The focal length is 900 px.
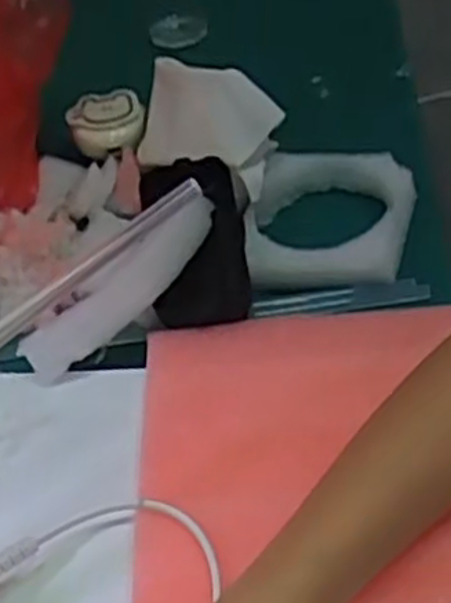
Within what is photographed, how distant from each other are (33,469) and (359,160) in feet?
0.855

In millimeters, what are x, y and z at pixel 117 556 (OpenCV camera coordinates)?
(-47, 112, 385)

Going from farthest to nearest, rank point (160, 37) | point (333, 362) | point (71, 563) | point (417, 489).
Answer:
point (160, 37), point (333, 362), point (71, 563), point (417, 489)

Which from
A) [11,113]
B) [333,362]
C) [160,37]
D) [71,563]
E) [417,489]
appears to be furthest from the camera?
[160,37]

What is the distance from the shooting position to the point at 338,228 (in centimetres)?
55.7

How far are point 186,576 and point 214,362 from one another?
12.1 cm

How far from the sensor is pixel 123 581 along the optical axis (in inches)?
14.80

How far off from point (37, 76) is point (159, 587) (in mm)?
322

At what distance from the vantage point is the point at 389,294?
0.485 metres

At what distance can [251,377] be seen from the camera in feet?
1.424

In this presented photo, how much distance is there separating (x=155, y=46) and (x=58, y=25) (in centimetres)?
16.4

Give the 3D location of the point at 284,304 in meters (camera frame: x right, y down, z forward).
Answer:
(0.033, 0.002, 0.495)

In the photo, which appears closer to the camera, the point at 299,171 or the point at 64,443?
the point at 64,443

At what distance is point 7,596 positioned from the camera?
1.224ft

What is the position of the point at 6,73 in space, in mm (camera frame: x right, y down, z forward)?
(-121, -123, 542)

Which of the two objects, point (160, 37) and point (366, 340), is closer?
point (366, 340)

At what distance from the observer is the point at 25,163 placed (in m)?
0.564

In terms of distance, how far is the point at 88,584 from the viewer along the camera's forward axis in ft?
1.231

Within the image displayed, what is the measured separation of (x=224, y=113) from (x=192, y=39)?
7.83 inches

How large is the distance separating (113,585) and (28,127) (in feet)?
0.961

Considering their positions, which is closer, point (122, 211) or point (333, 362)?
point (333, 362)

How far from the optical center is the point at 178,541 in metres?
0.369

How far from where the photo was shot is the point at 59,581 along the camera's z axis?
376 mm
